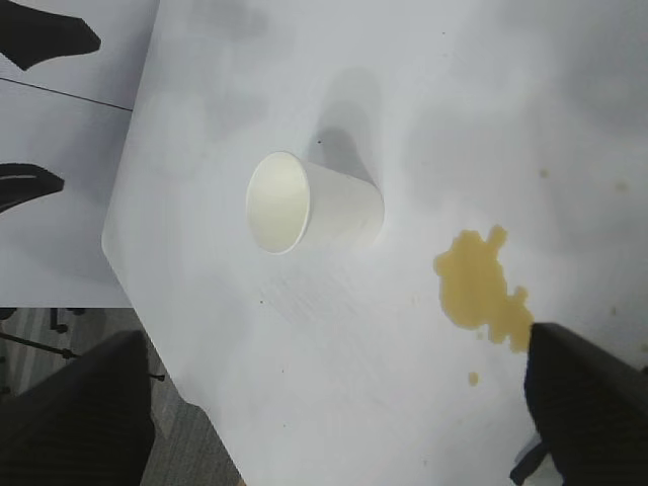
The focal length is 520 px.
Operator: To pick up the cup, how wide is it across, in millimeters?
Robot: Around 53 millimeters
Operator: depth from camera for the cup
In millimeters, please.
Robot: Around 312 millimeters
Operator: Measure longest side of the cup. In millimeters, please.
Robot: Around 96 millimeters
